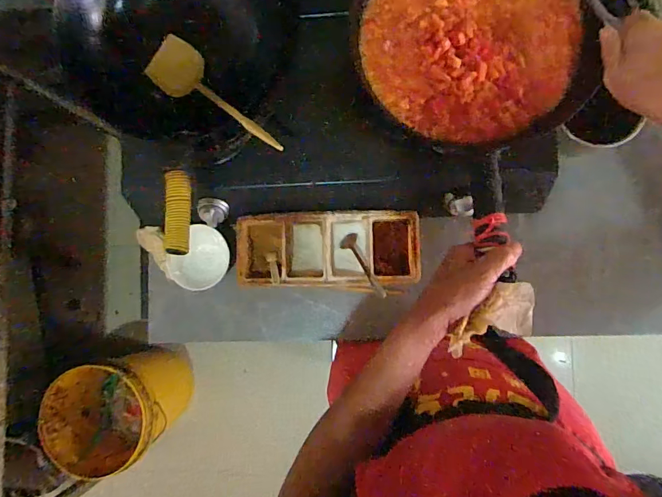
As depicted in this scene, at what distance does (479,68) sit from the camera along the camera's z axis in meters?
0.56

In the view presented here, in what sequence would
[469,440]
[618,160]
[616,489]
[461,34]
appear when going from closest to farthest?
[616,489] < [469,440] < [461,34] < [618,160]

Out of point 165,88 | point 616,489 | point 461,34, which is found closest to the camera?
point 616,489

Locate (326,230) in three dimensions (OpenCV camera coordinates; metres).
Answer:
(-0.008, -0.031, 0.717)

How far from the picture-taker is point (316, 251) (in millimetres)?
745

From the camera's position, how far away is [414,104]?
0.57 m

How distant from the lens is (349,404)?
43.4 cm

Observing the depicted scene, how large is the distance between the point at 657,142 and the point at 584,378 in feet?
1.42

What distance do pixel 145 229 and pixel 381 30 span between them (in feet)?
1.77

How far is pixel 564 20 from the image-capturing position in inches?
22.14

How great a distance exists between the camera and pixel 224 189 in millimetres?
713

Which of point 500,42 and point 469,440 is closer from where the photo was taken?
point 469,440

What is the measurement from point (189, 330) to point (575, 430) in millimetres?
624

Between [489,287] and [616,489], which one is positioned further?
[489,287]

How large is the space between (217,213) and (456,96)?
415 mm

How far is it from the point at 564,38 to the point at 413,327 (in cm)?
44.6

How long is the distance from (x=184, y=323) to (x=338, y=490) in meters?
0.48

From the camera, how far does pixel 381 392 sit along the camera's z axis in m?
0.43

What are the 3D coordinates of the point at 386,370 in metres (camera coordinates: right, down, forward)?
(0.057, 0.126, 0.437)

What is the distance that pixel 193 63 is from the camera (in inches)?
25.81

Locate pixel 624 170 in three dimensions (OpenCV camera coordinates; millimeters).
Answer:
(533, -142, 768)

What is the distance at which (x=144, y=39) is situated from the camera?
0.63 m

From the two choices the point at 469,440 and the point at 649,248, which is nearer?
the point at 469,440
